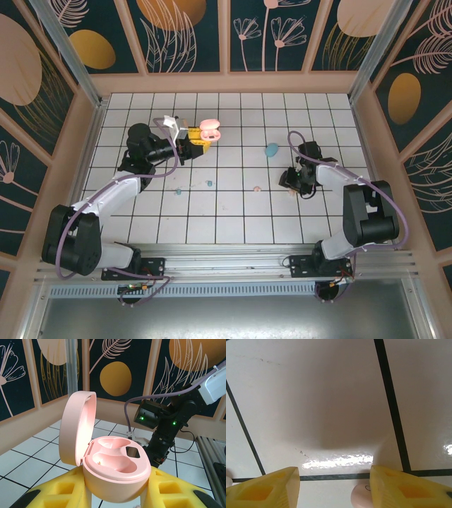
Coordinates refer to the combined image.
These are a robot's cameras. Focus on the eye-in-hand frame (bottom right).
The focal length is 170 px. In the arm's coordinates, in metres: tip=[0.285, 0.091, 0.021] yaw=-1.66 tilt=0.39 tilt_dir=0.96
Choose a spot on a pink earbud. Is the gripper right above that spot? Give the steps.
Pink earbud: at (361, 500)
Spot straight below the gripper: (341, 463)
Error right in the picture ~ 0.014 m
Error up in the picture ~ -0.017 m
Picture right, in the arm's axes = (cos(yaw), sin(yaw)) = (cos(-1.66), sin(-1.66)) = (-0.089, -0.996)
Picture up, in the arm's axes = (-sin(yaw), cos(yaw)) = (0.996, -0.089)
Move = error right * picture right + error up * picture up = 0.014 * (-0.089, -0.996) + (-0.017) * (0.996, -0.089) = (-0.018, -0.012) m
Goal = tip + move = (0.285, 0.091) + (-0.018, -0.012) = (0.267, 0.079) m
Length of the move = sqrt((-0.018)**2 + (-0.012)**2) = 0.022 m
Lined up (within 0.02 m)? 0.022 >= 0.02, so no
